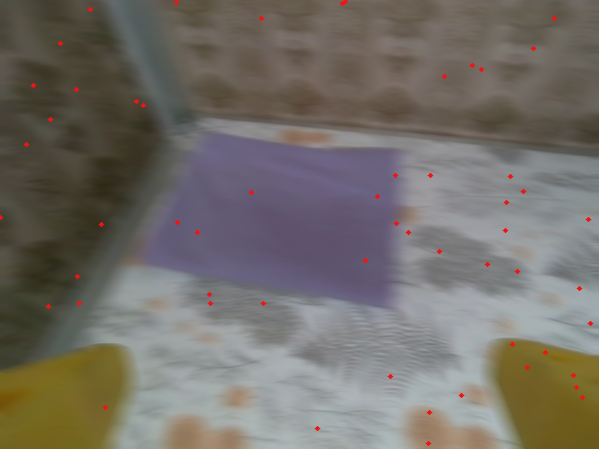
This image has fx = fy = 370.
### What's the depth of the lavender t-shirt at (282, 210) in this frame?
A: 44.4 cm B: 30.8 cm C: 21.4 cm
A

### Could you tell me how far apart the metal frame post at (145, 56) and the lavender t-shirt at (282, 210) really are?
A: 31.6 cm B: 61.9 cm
A

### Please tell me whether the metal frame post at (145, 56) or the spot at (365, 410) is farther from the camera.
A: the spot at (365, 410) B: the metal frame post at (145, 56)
B

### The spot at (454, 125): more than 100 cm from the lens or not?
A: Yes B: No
B

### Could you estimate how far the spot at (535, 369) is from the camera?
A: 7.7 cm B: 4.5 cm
A

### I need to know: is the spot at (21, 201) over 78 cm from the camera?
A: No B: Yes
A

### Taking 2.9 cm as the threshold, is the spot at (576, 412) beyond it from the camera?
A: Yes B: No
A

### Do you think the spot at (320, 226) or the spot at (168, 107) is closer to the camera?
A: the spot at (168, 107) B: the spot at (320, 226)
B

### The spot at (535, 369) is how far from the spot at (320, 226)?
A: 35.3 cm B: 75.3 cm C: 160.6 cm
A

